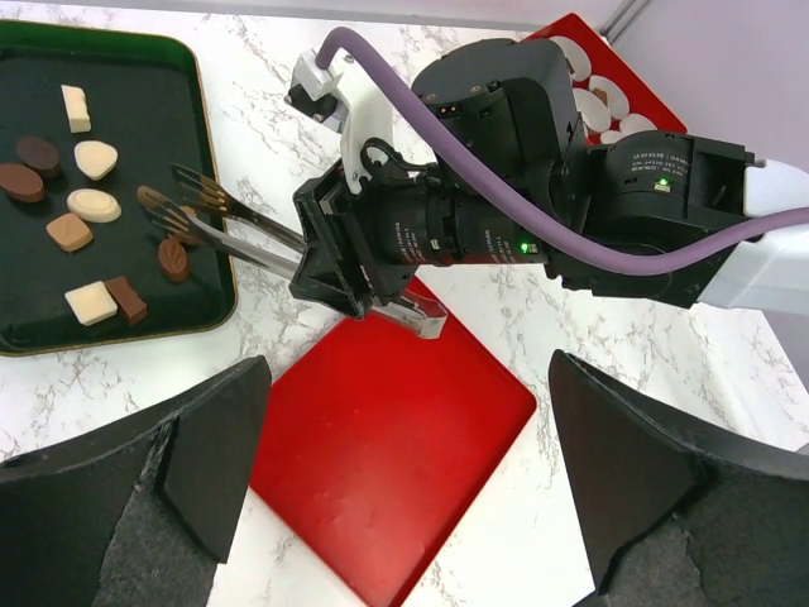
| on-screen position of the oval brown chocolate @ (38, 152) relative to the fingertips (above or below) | above |
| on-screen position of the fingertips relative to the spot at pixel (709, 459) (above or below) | above |
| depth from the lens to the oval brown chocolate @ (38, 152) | 40 cm |
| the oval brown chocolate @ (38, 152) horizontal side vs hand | left |
